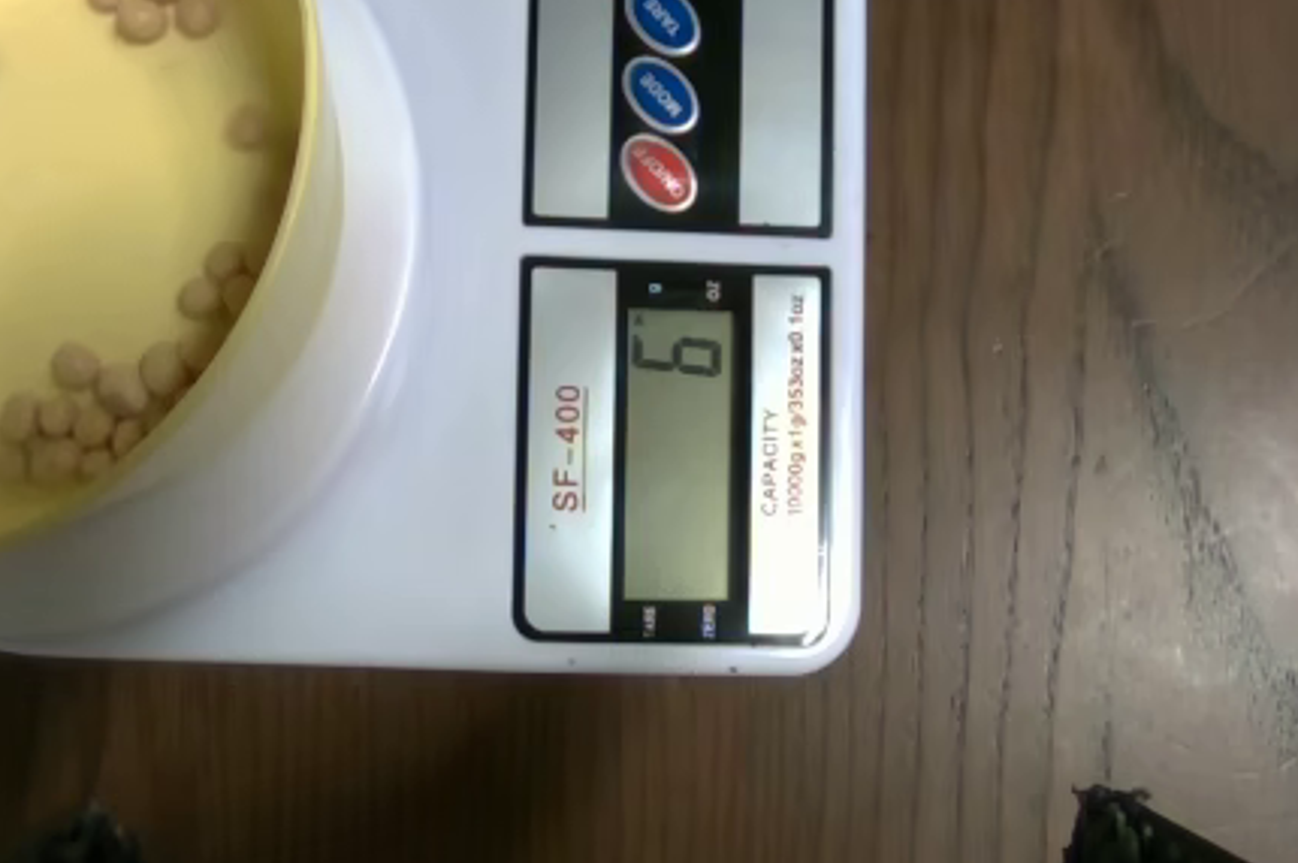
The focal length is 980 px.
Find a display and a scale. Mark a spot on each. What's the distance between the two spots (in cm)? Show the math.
Display: at (677, 339), depth: about 17.6 cm
Scale: at (535, 484), depth: about 17.4 cm
Difference in the image plane: about 3.6 cm
Depth difference = 17.6 - 17.4 = 0.2 cm
Straight-line distance = sqrt(difference in the image plane^2 + depth difference^2) = sqrt(3.6^2 + 0.2^2) = 3.6 cm
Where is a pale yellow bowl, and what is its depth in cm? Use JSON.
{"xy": [61, 197], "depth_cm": 15.6}
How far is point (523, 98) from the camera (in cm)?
17.8
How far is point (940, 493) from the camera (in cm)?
18.9
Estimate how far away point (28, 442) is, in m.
0.15
